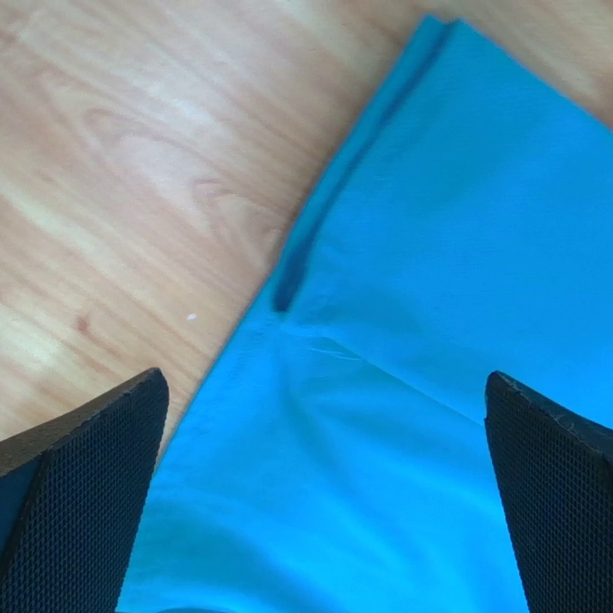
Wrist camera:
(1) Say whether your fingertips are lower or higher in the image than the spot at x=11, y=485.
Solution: Higher.
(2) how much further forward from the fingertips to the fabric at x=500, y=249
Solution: About 7.6 centimetres.
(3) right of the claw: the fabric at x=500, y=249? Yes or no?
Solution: yes
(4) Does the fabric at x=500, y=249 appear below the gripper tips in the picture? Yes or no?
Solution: No.
